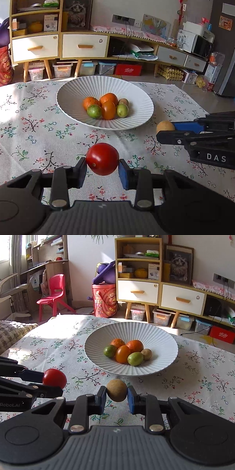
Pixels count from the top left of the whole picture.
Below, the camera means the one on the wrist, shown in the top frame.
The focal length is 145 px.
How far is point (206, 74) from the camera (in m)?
1.57
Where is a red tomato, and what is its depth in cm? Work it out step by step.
Location: (102, 158)
Endpoints: (91, 147), (114, 170)
Apparent span = √((114 - 91)² + (170 - 147)²) = 33 px
Physical span ≈ 3.4 cm
Distance from the camera = focal length × physical span / apparent span = 145 × 3.4 / 33 = 14.9 cm
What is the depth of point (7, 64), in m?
0.91
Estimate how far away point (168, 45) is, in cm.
120.6
